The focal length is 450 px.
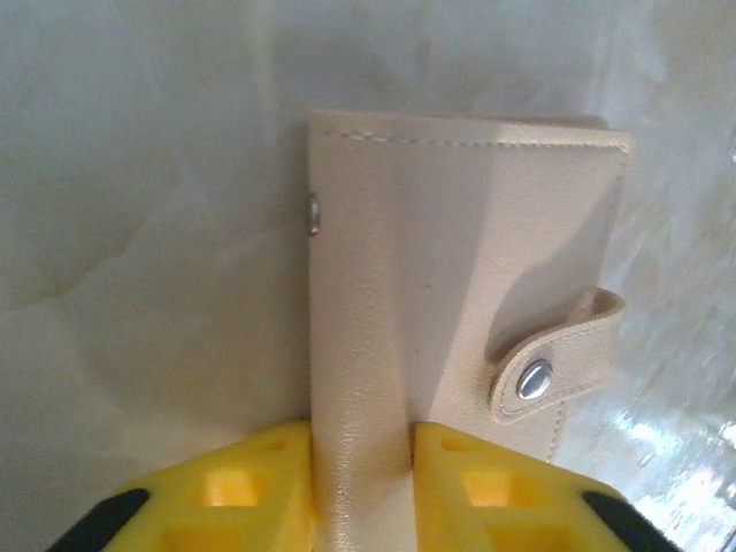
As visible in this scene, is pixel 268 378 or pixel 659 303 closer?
pixel 268 378

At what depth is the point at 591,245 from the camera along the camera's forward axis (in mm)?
100

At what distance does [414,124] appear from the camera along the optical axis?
6.6 centimetres

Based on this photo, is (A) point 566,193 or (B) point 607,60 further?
(B) point 607,60

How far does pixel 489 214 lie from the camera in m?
0.080

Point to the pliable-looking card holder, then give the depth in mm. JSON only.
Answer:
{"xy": [460, 288], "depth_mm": 82}

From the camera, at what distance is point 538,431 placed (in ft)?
0.387

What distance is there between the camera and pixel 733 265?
187mm

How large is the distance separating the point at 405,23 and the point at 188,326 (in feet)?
0.211

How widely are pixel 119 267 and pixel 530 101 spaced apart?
0.293ft

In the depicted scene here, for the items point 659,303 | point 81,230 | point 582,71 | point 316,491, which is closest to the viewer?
point 81,230

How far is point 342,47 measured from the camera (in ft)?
0.244

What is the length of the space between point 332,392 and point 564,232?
0.187 ft

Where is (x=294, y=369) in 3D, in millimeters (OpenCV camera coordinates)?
(-13, 17, 88)

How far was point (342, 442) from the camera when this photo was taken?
80 millimetres

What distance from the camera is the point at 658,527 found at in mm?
236

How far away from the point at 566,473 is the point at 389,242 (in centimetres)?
4.5

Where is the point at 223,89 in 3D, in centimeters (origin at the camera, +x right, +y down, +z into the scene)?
(-2.0, -2.8, 6.7)
